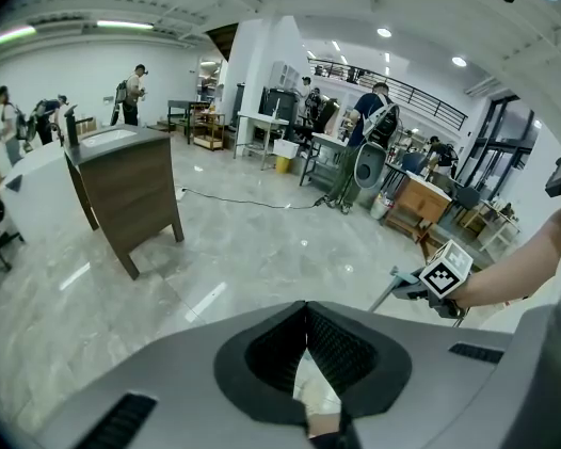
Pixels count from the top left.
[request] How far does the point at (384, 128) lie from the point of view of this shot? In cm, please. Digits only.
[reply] 119.0
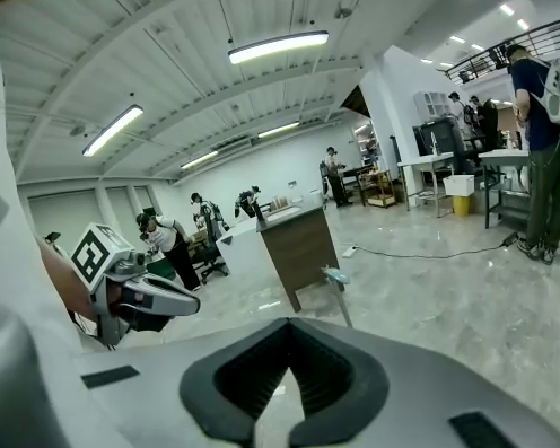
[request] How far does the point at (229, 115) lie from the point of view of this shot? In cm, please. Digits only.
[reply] 323.7
